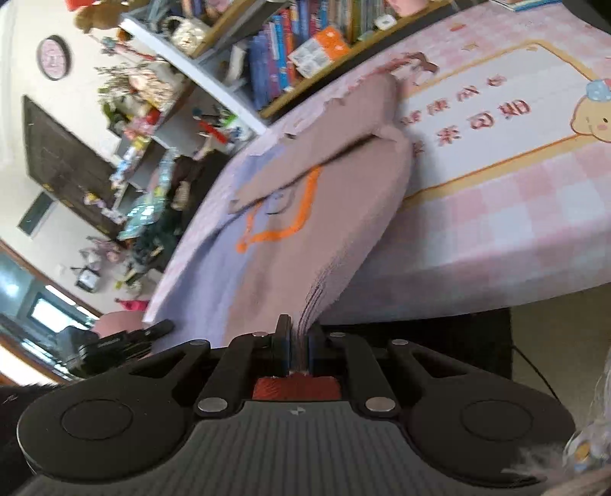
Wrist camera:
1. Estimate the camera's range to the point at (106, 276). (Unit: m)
2.37
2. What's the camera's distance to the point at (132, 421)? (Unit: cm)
5
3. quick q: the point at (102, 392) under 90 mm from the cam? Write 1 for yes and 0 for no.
1
